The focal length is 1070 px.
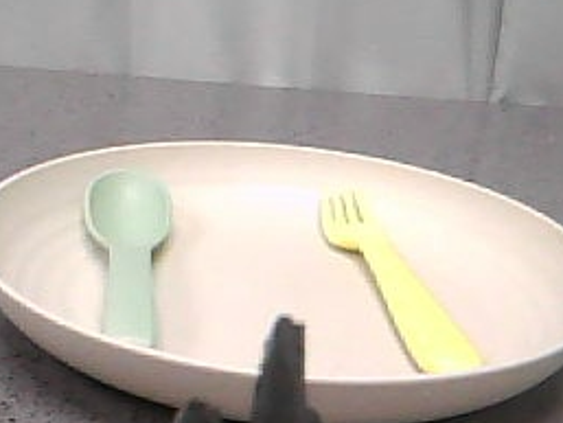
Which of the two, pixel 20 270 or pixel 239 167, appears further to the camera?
pixel 239 167

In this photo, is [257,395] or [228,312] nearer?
[257,395]

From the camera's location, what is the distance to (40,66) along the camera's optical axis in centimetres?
75.0

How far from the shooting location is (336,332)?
38.0 cm

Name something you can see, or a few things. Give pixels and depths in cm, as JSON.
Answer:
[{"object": "pale-yellow fork", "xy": [401, 286], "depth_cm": 39.6}, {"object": "pale green spoon", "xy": [130, 250], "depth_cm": 40.2}]

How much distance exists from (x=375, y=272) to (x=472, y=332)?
0.046m

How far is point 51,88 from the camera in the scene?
69.9cm

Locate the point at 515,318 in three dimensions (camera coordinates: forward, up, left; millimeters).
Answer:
(393, -39, -85)

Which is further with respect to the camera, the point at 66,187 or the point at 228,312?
the point at 66,187

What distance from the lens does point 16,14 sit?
29.00 inches

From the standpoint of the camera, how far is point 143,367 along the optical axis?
29.1 centimetres

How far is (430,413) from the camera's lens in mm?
309

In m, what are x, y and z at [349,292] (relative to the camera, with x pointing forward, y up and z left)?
(0.413, -0.031, -0.026)

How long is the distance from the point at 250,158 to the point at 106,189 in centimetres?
7.7

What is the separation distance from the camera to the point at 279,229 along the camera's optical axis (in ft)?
1.524

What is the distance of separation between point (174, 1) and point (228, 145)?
0.284m

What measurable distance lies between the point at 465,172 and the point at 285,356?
1.618ft

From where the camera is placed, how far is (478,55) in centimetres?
77.8
